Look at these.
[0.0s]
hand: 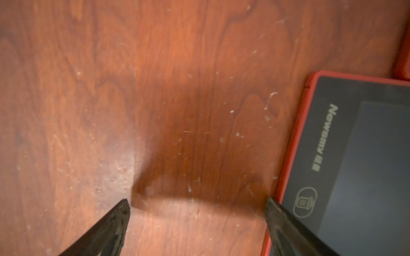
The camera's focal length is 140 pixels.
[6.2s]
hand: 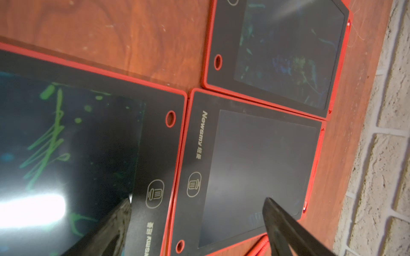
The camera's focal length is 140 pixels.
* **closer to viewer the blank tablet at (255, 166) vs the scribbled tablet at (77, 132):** The scribbled tablet
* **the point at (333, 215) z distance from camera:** 37.2 cm
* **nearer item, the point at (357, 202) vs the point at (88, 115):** The point at (88, 115)
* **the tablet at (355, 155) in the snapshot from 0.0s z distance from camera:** 8.6 cm
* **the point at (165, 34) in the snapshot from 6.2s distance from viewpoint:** 9.4 cm
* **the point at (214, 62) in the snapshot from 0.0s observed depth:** 7.8 cm
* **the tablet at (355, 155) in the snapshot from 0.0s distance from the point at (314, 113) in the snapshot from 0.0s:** 3.7 cm
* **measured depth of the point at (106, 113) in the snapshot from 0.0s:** 8.4 cm
